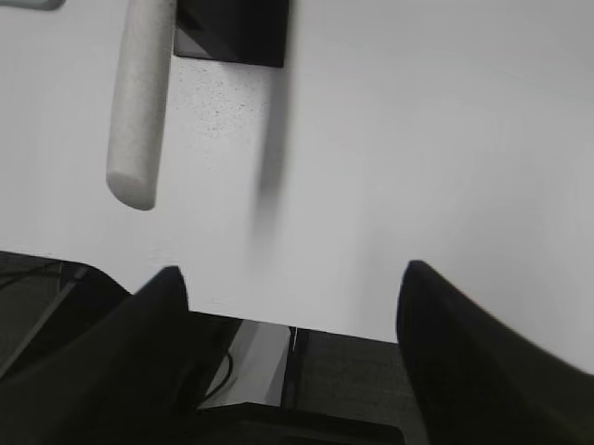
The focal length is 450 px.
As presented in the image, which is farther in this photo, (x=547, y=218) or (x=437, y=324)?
(x=547, y=218)

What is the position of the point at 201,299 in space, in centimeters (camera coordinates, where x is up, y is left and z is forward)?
(-7.0, 7.2, 33.8)

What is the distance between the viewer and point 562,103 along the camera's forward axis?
30.6 centimetres

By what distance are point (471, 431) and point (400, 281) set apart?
24.9 cm

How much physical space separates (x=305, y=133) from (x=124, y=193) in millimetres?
159

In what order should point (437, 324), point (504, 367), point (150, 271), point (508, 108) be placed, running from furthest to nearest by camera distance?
point (150, 271) → point (508, 108) → point (437, 324) → point (504, 367)

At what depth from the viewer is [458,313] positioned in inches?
3.53

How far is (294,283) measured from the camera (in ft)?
1.088

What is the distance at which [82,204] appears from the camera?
339mm

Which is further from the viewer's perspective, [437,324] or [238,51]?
[238,51]

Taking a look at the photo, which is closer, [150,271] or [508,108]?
[508,108]

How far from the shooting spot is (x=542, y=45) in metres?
0.304

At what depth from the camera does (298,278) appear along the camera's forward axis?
1.087ft

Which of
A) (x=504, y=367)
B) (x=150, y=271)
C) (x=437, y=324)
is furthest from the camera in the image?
(x=150, y=271)

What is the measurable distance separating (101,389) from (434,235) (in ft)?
0.915

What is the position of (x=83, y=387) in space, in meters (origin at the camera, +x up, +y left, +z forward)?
(-0.028, 0.032, 0.069)

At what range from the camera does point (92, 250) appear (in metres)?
0.342

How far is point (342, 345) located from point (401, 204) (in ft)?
2.804

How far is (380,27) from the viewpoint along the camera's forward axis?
0.312 meters

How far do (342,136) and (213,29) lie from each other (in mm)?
114

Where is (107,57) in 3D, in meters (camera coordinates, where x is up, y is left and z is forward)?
(0.106, 0.137, 0.329)

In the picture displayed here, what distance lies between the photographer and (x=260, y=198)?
1.076 feet

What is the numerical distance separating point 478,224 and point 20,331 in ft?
4.265
